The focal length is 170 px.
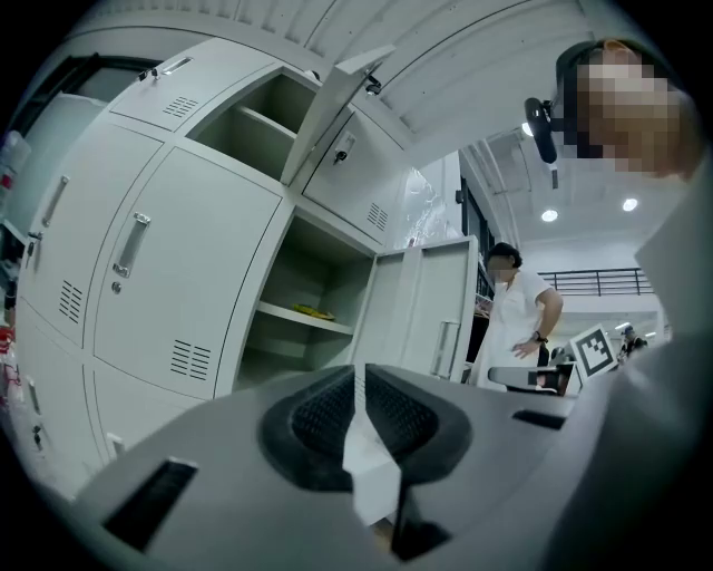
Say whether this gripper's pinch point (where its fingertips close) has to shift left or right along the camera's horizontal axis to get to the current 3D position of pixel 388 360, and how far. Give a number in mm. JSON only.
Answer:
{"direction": "right", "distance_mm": 50}

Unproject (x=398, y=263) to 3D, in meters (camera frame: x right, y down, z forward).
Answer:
(0.096, -0.048, 0.399)

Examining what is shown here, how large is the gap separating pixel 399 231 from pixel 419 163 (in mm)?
1229

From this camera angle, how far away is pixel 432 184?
1.636 m

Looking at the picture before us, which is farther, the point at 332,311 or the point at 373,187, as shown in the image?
the point at 332,311

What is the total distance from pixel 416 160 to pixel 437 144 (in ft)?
0.832

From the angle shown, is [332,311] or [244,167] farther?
[332,311]

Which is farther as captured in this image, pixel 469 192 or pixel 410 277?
pixel 469 192

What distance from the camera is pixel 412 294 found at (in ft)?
1.075

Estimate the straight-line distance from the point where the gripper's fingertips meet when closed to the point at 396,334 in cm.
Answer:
22.9

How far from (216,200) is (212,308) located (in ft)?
0.640

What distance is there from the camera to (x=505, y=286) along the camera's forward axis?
0.962m

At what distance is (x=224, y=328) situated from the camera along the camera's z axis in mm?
243

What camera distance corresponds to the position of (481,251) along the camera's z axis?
3923 mm

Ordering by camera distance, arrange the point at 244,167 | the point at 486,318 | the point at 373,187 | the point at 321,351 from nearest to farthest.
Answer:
the point at 244,167
the point at 373,187
the point at 321,351
the point at 486,318

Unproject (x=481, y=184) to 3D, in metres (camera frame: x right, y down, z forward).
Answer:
(3.025, -2.434, 3.237)

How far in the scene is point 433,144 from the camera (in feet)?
3.623

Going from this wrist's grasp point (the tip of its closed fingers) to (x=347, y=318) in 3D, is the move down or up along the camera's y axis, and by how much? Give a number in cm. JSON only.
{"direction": "down", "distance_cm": 6.6}

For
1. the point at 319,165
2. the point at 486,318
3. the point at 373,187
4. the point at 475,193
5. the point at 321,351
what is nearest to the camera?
the point at 319,165

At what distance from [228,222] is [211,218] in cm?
3.4

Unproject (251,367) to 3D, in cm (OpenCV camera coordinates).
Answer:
(-36.0, 28.2, 47.6)

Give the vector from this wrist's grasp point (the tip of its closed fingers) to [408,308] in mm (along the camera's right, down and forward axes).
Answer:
(91, -4, 215)

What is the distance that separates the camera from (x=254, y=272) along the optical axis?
0.279 meters

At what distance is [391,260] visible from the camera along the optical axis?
42.1 cm

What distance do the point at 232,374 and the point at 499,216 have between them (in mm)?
6396

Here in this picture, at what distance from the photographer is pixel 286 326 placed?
70.0 centimetres

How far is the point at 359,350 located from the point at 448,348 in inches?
8.73
